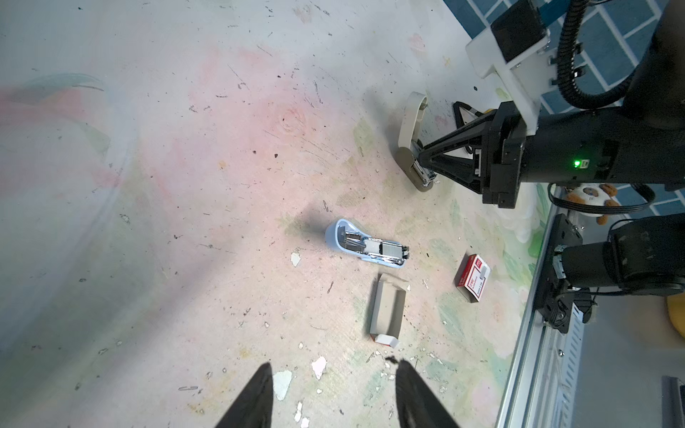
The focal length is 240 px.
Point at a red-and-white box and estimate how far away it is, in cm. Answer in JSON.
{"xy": [476, 271], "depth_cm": 31.2}
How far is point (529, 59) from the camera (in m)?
0.181
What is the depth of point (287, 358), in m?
0.210
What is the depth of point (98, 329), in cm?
16.6
